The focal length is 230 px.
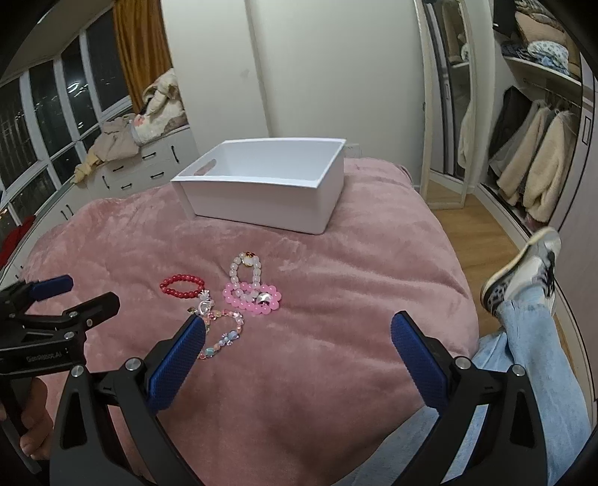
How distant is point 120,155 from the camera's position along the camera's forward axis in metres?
1.182

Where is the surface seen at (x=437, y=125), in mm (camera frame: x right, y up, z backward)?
(1136, 1023, -1443)

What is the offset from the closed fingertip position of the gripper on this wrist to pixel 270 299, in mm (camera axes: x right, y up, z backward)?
(-38, -28, -160)

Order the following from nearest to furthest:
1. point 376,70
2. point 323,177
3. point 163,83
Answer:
1. point 323,177
2. point 376,70
3. point 163,83

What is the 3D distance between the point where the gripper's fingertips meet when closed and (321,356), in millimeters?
122

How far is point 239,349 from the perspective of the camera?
0.792 ft

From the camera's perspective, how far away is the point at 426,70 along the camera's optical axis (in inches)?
29.66

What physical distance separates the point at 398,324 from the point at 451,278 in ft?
0.741

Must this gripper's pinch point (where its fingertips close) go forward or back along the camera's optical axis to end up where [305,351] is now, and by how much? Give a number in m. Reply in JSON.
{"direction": "forward", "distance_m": 0.101}

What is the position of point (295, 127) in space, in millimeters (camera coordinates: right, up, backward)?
(-23, 643, -1099)

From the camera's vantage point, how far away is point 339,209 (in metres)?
0.392

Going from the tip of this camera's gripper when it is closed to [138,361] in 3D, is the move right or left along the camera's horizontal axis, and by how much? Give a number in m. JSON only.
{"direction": "left", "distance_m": 0.059}

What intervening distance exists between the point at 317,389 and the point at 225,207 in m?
0.324

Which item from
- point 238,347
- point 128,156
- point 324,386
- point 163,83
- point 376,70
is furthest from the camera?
point 128,156

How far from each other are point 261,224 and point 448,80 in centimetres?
199.9

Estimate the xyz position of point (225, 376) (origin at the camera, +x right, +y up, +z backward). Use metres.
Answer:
(-0.083, -0.143, -0.220)

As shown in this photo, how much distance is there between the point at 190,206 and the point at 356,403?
0.446 meters

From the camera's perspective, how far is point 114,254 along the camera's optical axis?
0.405 meters

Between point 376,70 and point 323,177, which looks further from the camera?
point 376,70

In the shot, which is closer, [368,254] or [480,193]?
[368,254]

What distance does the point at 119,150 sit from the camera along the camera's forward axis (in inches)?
45.77

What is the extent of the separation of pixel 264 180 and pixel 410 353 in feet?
0.931

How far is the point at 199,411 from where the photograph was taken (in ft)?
0.626

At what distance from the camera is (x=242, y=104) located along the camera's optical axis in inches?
34.62

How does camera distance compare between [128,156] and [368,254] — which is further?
[128,156]

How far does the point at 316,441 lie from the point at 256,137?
113.1cm

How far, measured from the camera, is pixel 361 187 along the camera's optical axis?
1.394 ft
